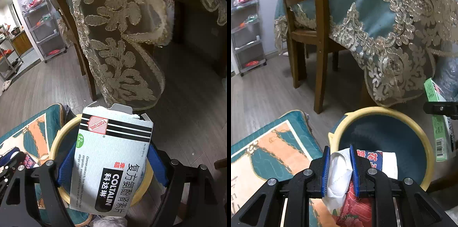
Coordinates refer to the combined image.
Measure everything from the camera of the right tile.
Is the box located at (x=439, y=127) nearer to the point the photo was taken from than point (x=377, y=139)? yes
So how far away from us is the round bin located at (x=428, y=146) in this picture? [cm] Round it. The round bin located at (x=428, y=146) sits about 25 centimetres away.
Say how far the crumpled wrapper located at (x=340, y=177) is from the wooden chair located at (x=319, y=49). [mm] It's about 445 millimetres.
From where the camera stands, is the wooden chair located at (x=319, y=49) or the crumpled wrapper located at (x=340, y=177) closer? the crumpled wrapper
